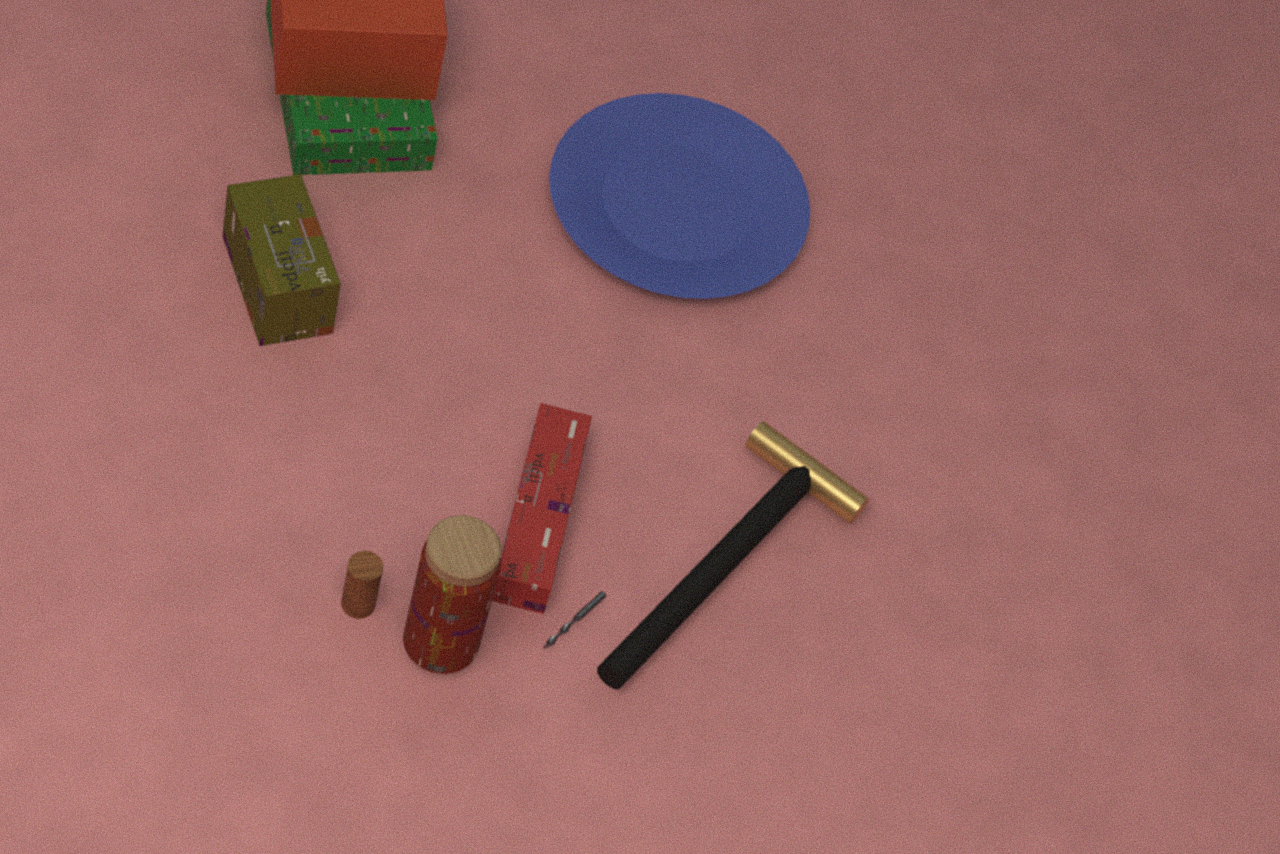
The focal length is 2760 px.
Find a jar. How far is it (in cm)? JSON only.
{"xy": [452, 594], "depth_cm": 203.6}
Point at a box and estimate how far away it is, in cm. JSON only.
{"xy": [280, 259], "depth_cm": 225.2}
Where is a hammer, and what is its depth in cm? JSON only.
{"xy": [736, 545], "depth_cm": 222.5}
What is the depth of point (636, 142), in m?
2.483
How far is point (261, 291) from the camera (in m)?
2.239
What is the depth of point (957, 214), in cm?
251.2
